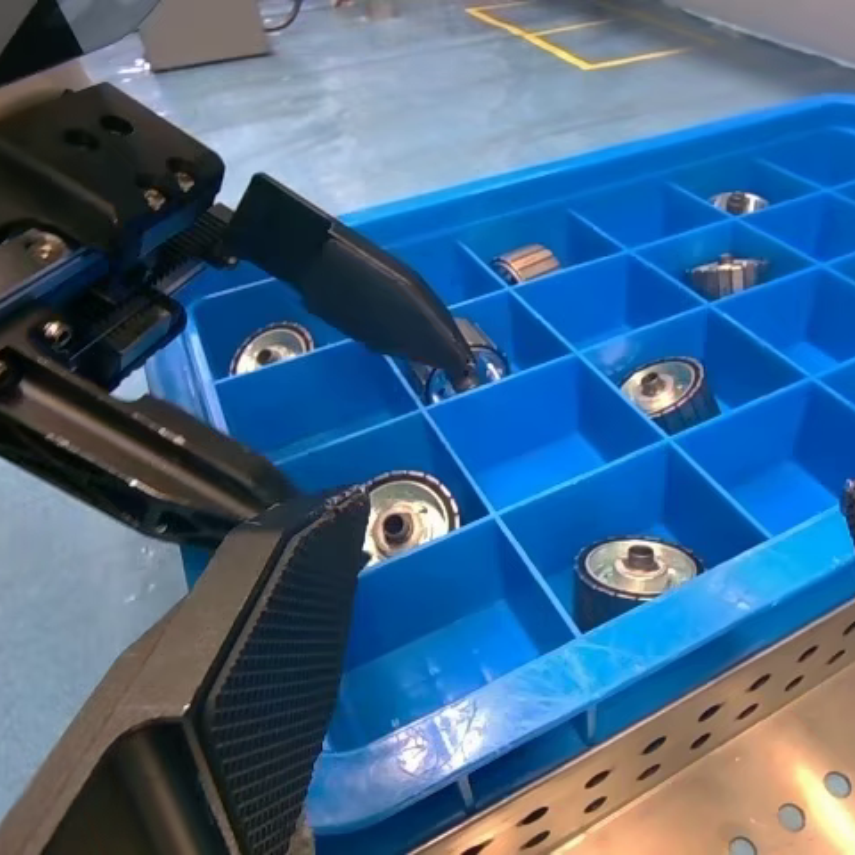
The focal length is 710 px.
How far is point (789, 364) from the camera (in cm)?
24.0
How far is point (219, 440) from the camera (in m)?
0.13
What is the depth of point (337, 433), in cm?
26.6
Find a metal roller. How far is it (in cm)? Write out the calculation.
Pixel: (620, 570)
Endpoints: (576, 594), (677, 545)
Span in pixels = √((677 - 576)² + (594 - 545)²) = 112 px
Actual span ≈ 3.2 cm
Depth = focal length × actual span / span in pixels = 710 × 3.2 / 112 = 20.3 cm
